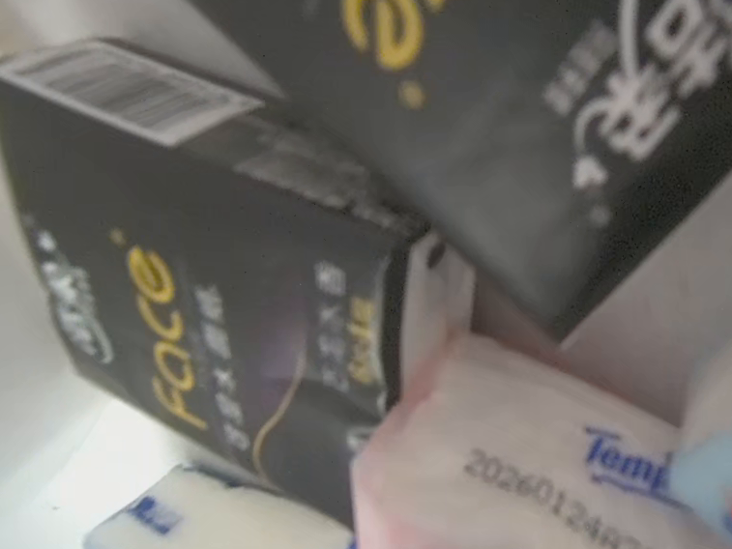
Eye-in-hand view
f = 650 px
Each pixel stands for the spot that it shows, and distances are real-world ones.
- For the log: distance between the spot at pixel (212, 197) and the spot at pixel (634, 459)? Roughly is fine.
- 0.05 m
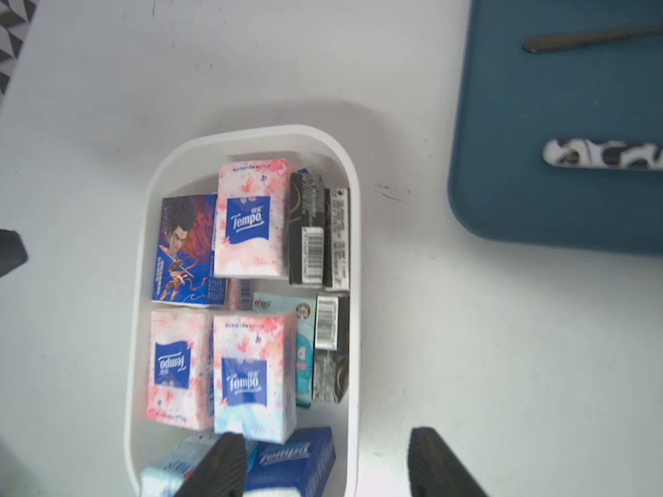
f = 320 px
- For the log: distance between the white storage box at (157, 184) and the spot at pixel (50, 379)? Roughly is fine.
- 0.24 m
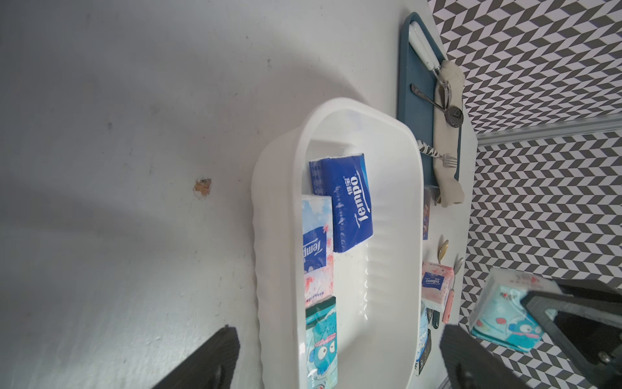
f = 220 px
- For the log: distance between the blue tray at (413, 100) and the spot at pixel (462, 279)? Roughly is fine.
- 0.61 m
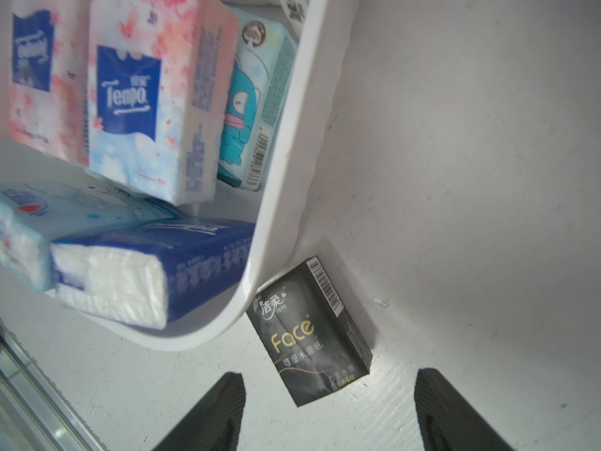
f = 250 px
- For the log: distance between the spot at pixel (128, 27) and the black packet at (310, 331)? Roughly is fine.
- 0.14 m
